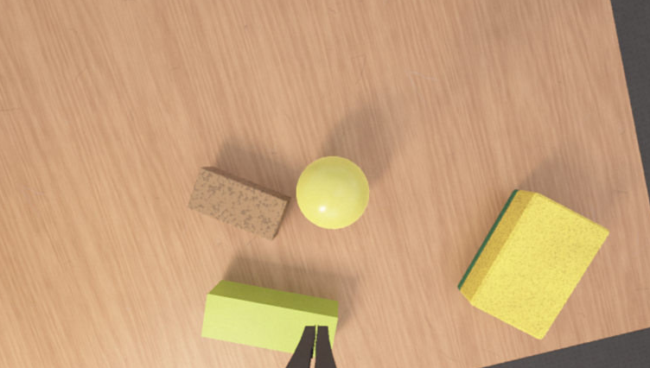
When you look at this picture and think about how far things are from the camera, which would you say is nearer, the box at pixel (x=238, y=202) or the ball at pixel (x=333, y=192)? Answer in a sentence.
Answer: Of the box at pixel (x=238, y=202) and the ball at pixel (x=333, y=192), the lower depth value goes to the ball.
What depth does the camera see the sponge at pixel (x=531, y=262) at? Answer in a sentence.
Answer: Along the camera's viewing axis, the sponge at pixel (x=531, y=262) is 0.234m out.
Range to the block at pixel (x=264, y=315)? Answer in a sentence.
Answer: The z-distance from the camera to the block at pixel (x=264, y=315) is 0.253m.
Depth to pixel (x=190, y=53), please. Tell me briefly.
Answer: The camera depth at pixel (x=190, y=53) is 0.270m.
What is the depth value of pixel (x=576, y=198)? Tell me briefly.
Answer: Pixel (x=576, y=198) has a depth from the camera of 0.259m.
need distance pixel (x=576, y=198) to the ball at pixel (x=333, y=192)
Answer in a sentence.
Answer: The vector from pixel (x=576, y=198) to the ball at pixel (x=333, y=192) has a length of 0.213m.
